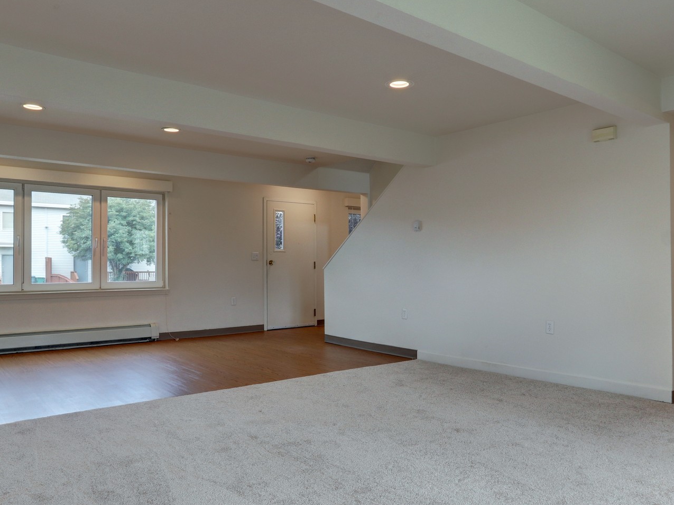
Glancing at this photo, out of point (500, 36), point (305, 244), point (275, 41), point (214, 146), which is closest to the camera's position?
point (500, 36)

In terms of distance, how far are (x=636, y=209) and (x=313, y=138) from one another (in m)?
2.68

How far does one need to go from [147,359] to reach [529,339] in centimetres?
395

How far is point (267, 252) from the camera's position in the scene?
856cm

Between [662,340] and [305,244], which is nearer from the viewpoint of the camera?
[662,340]

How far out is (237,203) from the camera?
27.0 ft

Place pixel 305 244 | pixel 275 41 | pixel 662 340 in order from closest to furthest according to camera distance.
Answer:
pixel 275 41 < pixel 662 340 < pixel 305 244

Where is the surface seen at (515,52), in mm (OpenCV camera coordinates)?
(905, -1014, 2783)

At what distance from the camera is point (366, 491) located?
2500 mm

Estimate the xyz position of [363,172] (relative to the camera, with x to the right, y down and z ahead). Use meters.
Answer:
(0.36, -1.05, 7.30)

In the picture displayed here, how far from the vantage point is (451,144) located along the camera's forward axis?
562 cm

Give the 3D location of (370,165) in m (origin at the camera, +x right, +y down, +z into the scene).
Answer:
(0.44, -1.13, 7.15)

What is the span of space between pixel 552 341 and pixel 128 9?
158 inches

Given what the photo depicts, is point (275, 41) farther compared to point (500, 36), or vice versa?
point (275, 41)

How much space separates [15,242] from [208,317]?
2599 mm

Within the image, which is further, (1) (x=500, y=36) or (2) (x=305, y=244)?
(2) (x=305, y=244)

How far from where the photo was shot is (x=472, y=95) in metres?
4.31

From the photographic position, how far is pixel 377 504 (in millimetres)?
2361

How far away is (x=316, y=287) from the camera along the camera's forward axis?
29.9ft

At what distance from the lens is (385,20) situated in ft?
7.66

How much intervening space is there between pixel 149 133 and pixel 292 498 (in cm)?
425

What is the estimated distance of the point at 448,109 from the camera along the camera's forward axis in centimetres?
470

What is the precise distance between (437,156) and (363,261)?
5.35ft
